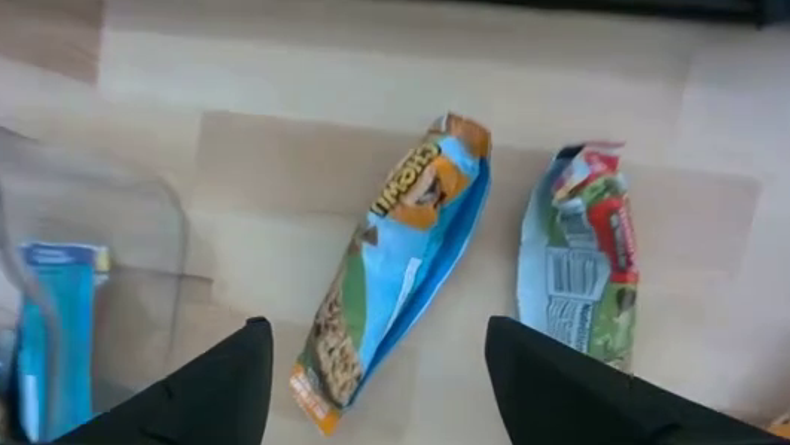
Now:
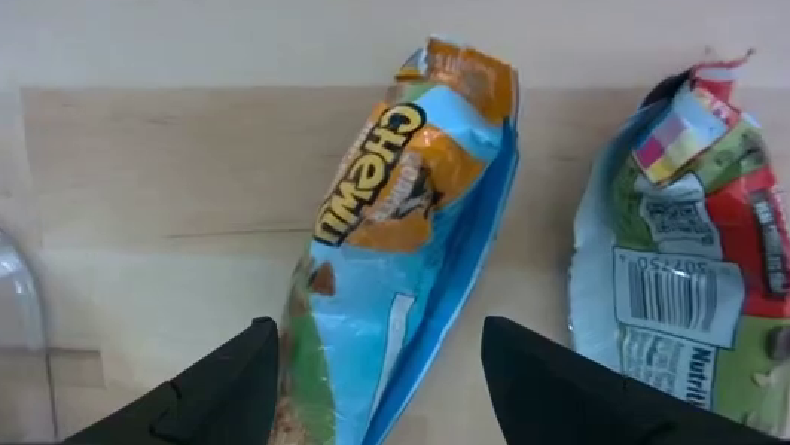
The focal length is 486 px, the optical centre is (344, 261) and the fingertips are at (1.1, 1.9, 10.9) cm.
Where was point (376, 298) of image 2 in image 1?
[401, 254]
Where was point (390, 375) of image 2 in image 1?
[401, 309]
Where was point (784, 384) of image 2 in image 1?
[629, 322]
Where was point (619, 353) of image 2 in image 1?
[547, 314]
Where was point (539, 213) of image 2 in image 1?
[501, 220]
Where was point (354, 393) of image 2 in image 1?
[379, 310]
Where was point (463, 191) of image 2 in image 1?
[457, 194]
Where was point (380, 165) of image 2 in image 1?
[413, 173]
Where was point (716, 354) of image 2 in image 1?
[593, 306]
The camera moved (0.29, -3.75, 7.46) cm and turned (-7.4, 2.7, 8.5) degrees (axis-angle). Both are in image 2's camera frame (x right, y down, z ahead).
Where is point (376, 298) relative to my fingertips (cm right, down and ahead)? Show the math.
Match in image 1: (401, 254)
Lens distortion: small
Without the rotation = (401, 254) rotated by (7.4, -2.7, -8.5) degrees = (372, 184)
Shift in y = 184 - 298 = -114 px
Pixels from centre = 184 - 261 = -77 px
Depth = (focal length * move down - pixels from centre * move ahead) / shift = (486 * (-3.75) - (-77) * 7.46) / (-114) = (-1822.5 - (-574.42)) / (-114) = -1248.08 / (-114) = 10.9 cm
Right of the camera = (x - centre x) * depth / focal length = (376 - 344) * 10.9 / 486 = 0.7 cm
Down from the camera = (y - centre y) * depth / focal length = (298 - 261) * 10.9 / 486 = 0.8 cm
Offset = (right, down, depth) - fingertips = (0.7, 0.8, 10.9) - (1.1, 1.9, 10.9) = (-0.4, -1.1, 0.0) cm
Is that point where the fingertips would close? yes
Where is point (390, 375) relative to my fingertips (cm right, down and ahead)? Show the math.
Match in image 1: (401, 309)
Lens distortion: small
Without the rotation = (401, 309) rotated by (7.4, -2.7, -8.5) degrees = (380, 239)
Shift in y = 239 - 375 = -136 px
Pixels from centre = 239 - 261 = -22 px
Depth = (focal length * move down - pixels from centre * move ahead) / shift = (486 * (-3.75) - (-22) * 7.46) / (-136) = (-1822.5 - (-164.12)) / (-136) = -1658.38 / (-136) = 12.2 cm
Right of the camera = (x - centre x) * depth / focal length = (390 - 344) * 12.2 / 486 = 1.2 cm
Down from the camera = (y - centre y) * depth / focal length = (375 - 261) * 12.2 / 486 = 2.9 cm
Offset = (right, down, depth) - fingertips = (1.2, 2.9, 12.2) - (1.1, 1.9, 10.9) = (0.1, 1.0, 1.3) cm
Is that point where the fingertips would close? maybe
